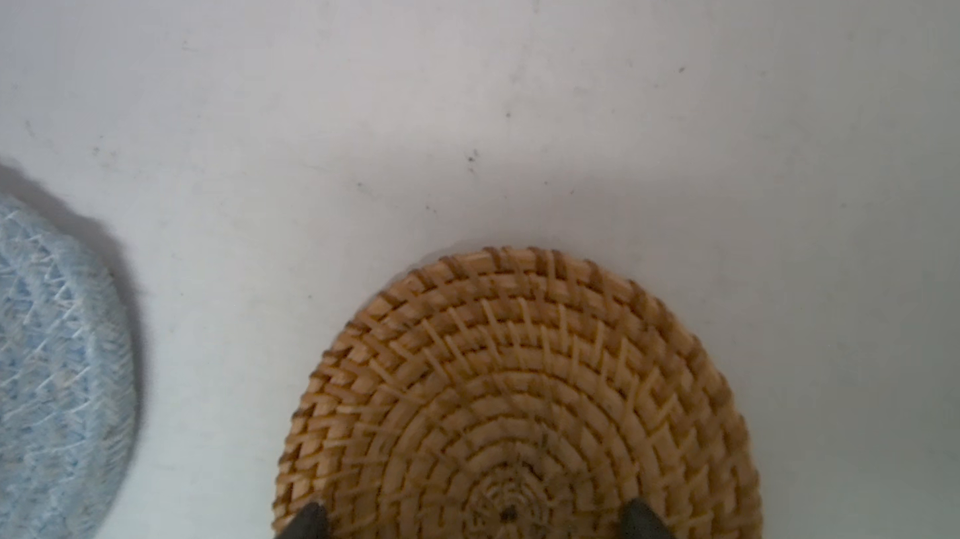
Prompt: how far from the rattan coaster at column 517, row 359 are the gripper tips right now
Reply in plain English.
Response: Around 0.034 m, I'd say.

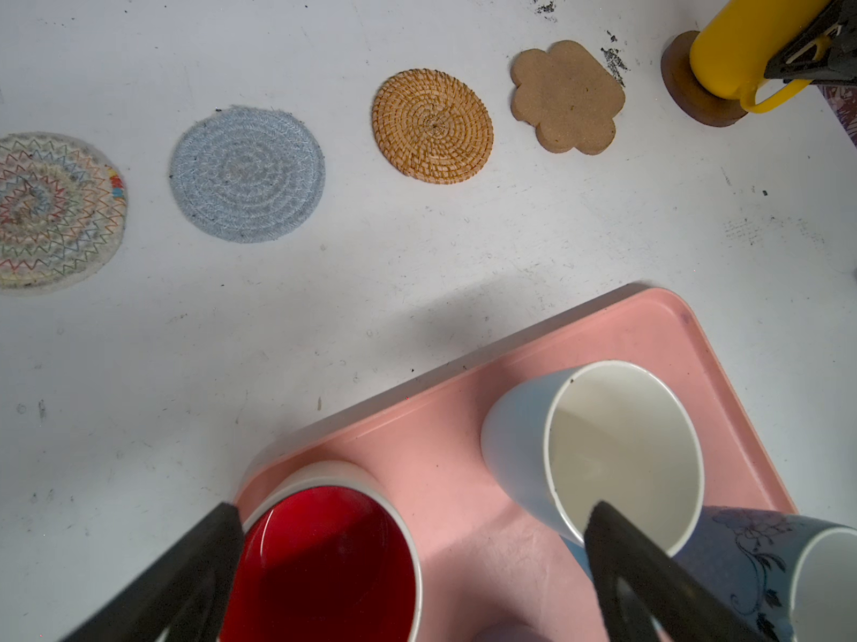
Prompt: how far from the red-lined mug are the gripper tips right now
Reply in plain English.
Response: Around 0.156 m, I'd say.

